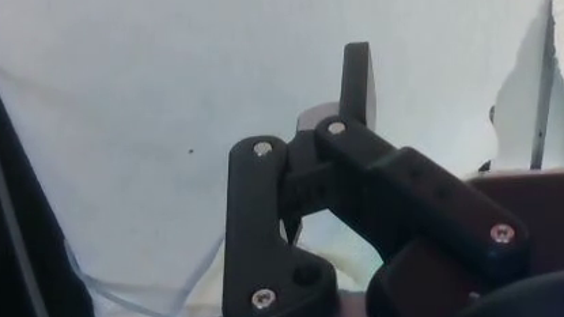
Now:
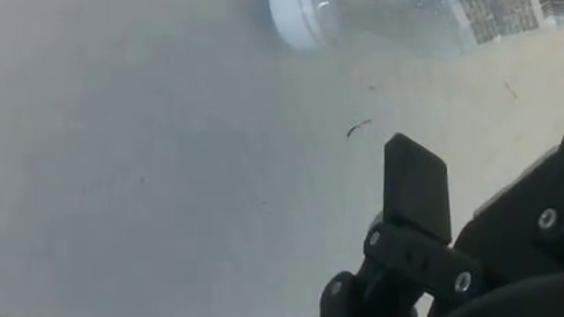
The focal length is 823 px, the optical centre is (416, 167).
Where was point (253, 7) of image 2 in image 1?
out of view
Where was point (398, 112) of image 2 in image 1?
out of view
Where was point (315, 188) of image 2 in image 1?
out of view
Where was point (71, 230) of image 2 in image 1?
[83, 34]
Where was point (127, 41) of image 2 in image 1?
out of view
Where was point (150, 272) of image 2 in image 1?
[154, 71]
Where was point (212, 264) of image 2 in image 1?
[205, 60]
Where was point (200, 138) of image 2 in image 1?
out of view
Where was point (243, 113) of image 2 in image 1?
out of view
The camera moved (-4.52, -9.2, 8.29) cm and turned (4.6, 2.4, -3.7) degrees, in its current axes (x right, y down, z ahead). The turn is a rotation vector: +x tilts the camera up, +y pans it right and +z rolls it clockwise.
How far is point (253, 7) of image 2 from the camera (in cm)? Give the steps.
Same point in image 1: out of view, so can't triangulate
Depth ≈ 36.9 cm
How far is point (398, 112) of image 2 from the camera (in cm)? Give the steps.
Same point in image 1: out of view, so can't triangulate
Depth ≈ 40.6 cm
